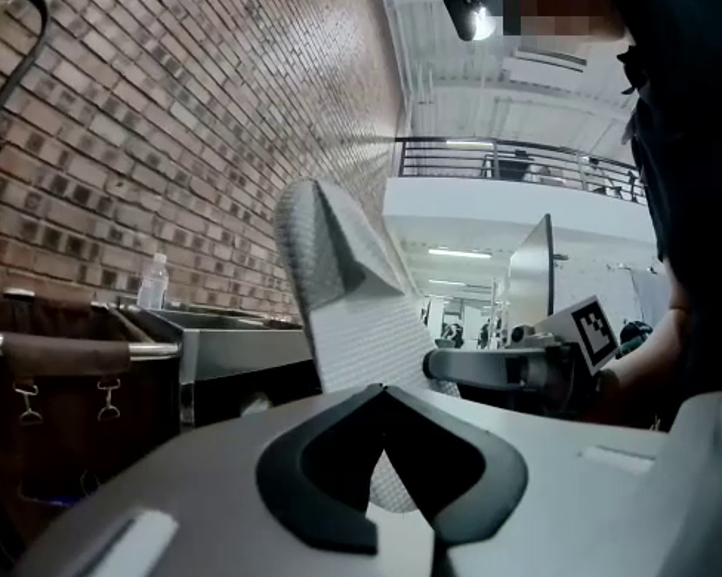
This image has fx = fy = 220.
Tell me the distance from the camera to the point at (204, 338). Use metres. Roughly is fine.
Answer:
0.3 meters
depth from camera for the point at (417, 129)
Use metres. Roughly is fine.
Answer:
4.1 meters
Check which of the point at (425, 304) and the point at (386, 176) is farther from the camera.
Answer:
the point at (425, 304)
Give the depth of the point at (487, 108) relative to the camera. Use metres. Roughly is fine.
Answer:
3.4 meters
